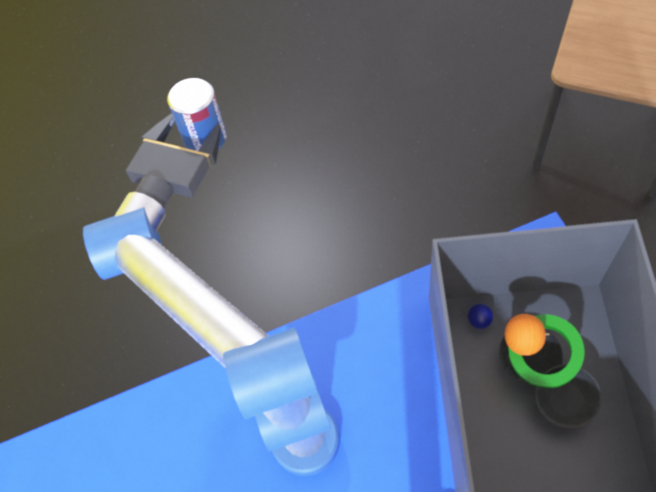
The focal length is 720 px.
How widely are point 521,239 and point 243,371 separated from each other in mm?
491

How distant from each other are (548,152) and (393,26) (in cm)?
81.0

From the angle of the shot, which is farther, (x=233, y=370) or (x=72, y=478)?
(x=72, y=478)

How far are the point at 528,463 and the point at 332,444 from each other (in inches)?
12.08

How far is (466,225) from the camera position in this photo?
2.403 metres

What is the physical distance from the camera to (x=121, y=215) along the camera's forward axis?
1055 millimetres

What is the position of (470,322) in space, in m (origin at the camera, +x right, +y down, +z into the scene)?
(0.240, 0.129, 1.222)

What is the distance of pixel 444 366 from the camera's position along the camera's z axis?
1104 millimetres

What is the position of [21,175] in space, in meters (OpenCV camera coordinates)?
(-1.130, -0.262, 2.673)

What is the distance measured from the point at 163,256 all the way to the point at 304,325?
357 millimetres

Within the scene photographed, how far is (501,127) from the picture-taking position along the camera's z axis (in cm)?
257.3

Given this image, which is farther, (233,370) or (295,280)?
(295,280)

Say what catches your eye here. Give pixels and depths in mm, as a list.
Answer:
- ball (480, 316): 1206 mm
- bowl (570, 399): 1152 mm
- can (195, 111): 1130 mm

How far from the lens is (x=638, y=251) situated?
1058 millimetres

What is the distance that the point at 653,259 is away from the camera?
2.285 metres

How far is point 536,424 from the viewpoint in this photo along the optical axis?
1156 mm

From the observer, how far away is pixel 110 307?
93.85 inches
